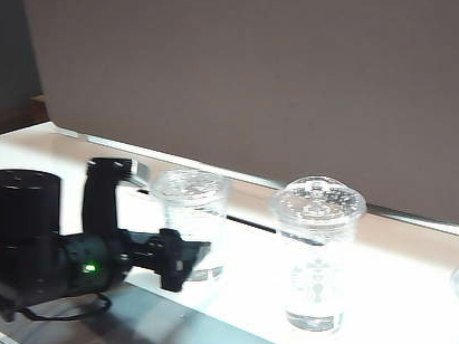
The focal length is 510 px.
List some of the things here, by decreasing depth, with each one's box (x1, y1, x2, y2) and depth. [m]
1. clear plastic cup: [152, 169, 230, 281]; 0.572 m
2. clear plastic cup: [270, 176, 366, 332]; 0.476 m

